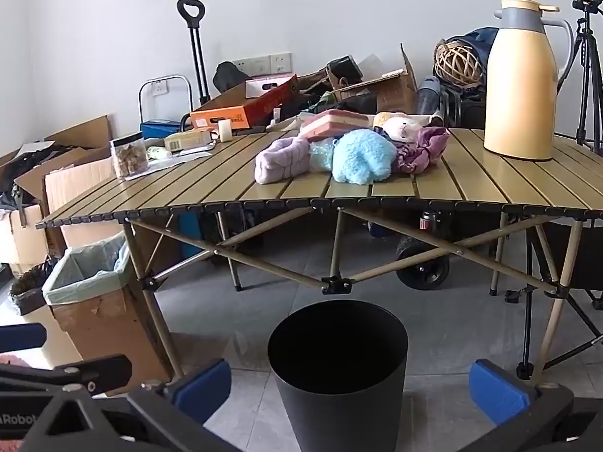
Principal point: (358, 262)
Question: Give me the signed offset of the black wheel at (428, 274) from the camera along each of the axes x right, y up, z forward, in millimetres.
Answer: (231, 2, 1101)

